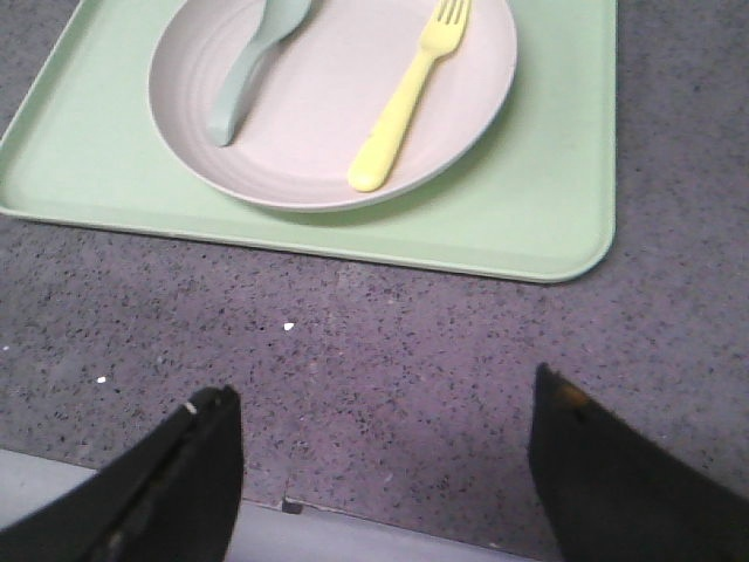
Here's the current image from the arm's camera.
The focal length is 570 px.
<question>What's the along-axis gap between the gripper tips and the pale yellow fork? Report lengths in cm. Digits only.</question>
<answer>23.0</answer>
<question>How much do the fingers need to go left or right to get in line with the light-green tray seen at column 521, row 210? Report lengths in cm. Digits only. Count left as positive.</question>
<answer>-7.7</answer>
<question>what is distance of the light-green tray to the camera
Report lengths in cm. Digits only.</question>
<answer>31.5</answer>
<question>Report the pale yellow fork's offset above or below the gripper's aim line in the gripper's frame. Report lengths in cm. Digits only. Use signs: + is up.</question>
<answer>0.8</answer>
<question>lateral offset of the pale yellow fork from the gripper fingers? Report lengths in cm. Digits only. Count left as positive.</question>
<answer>0.5</answer>
